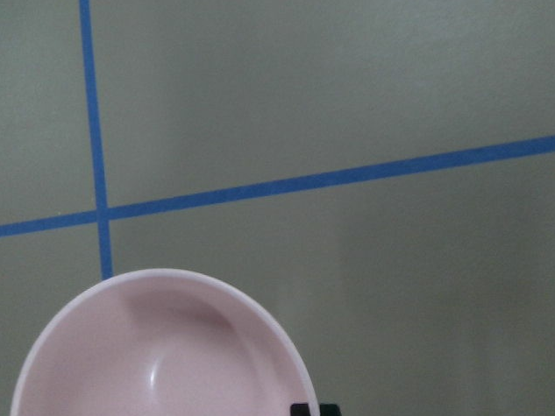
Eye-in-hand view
The camera is separated from point (473, 378) by 237 mm.
Comparing how far point (157, 168) and point (400, 281) are from the camera, the farther is point (157, 168).
Of the two, point (222, 313) and point (170, 205), the farther is point (170, 205).
Depth comparison of point (17, 295) and point (124, 327): the farther is point (17, 295).
